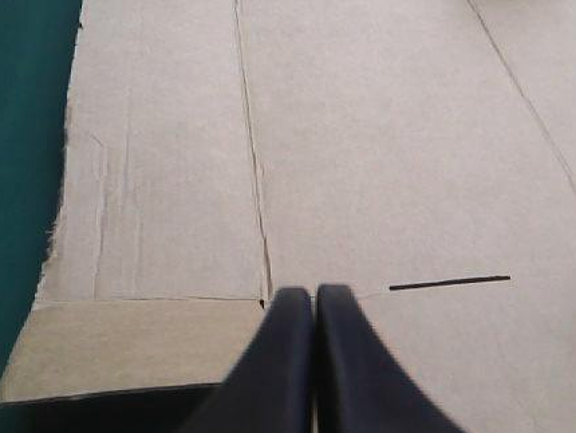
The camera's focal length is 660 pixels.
**depth from camera for point (402, 174)
Answer in centimeters. Tell me briefly.**
The distance between the lens and point (402, 174) is 36 centimetres.

**depth from camera for point (389, 337)
Answer in centimeters. Tell me briefly.**
The distance between the lens and point (389, 337) is 30 centimetres.

**depth from camera for point (291, 244)
Answer in centimeters. Tell me briefly.**
The distance between the lens and point (291, 244) is 33 centimetres.

**depth from camera for point (394, 126)
Answer in centimeters. Tell me briefly.**
The distance between the lens and point (394, 126) is 39 centimetres.

**depth from camera for point (478, 331)
Answer in centimeters. Tell me briefly.**
The distance between the lens and point (478, 331) is 31 centimetres.

**depth from camera for point (177, 296)
Answer in centimeters. Tell me briefly.**
The distance between the lens and point (177, 296) is 30 centimetres.

**distance from camera to point (370, 125)? Answer in centimeters. Tell me briefly.**
The distance between the lens and point (370, 125) is 39 centimetres.

